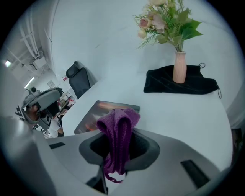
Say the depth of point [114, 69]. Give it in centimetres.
49.5 cm, roughly.
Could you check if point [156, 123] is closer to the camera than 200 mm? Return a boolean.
true
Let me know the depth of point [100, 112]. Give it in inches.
About 9.4 in.
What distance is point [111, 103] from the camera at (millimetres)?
253 mm.
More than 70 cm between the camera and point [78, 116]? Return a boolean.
false
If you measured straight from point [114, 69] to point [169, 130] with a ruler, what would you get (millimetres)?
Approximately 548 mm.
